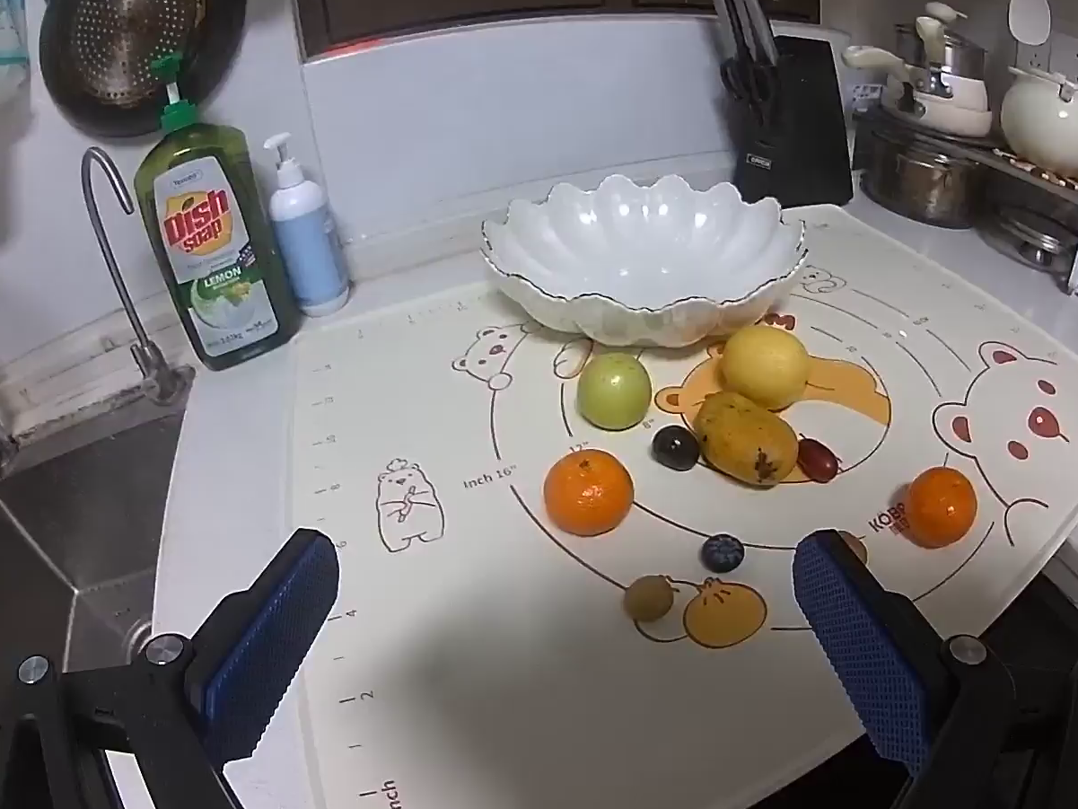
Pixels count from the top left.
Query: Which is further into the scene, the dark grape at (676, 446) or the pump bottle at (308, 233)?
Result: The pump bottle.
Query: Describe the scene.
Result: A gripper with blue pads reaches over a kitchen counter where assorted fruits are spread on a cream mat with cartoon drawings. A white scalloped bowl sits behind the fruits, with soap bottles and a sink to the left. A black knife block and some pots stand at the back right.
Query: Compare the depth of the red grape at (817, 460) and the bowl at (644, 256); which is closer to the camera?
Result: The red grape.
Query: hey which is further back, the blueberry at (723, 552) or the mat at (483, 709)
Result: The blueberry.
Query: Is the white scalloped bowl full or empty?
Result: Empty
Query: Would you mind estimating how wide the green fruit at (615, 391) is?
Result: ~48 millimeters.
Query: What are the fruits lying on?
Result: A pale printed mat on a counter
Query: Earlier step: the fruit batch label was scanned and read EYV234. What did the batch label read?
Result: The batch label read EYV234.
